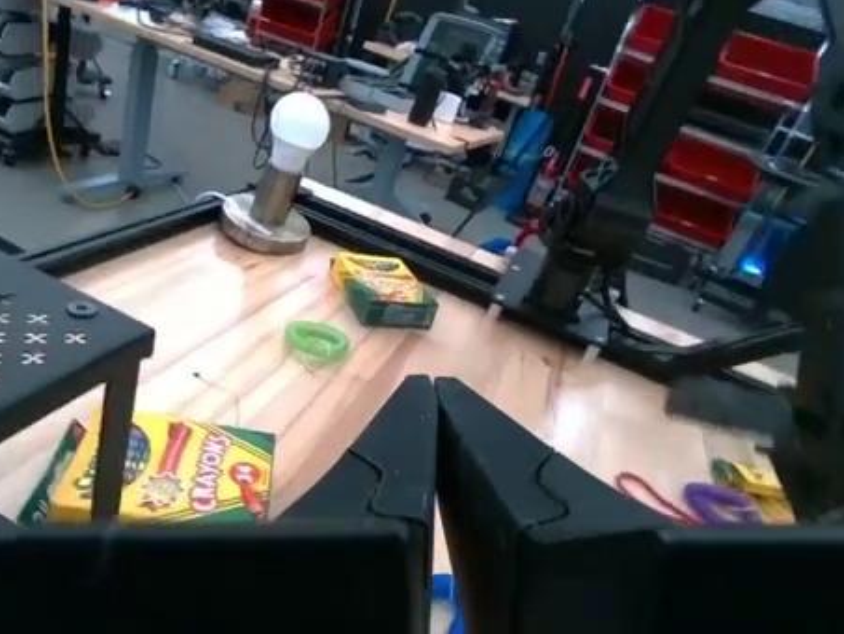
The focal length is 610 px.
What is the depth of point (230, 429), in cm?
33.7
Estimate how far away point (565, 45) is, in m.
3.935
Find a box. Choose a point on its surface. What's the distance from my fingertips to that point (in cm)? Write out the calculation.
Where the fingertips would meet: at (435, 410), depth ≈ 11.0 cm
Box: at (388, 297), depth ≈ 54.8 cm
Forward = object depth - fingertip depth = 54.8 - 11.0 = 43.8 cm
Right of the fingertips ≈ -0.2 cm
Down from the fingertips ≈ -2.5 cm
Total distance = √(forward² + right² + down²) = √(43.8² + (-0.2)² + (-2.5)²) = 43.9 cm
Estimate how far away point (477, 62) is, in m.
2.221
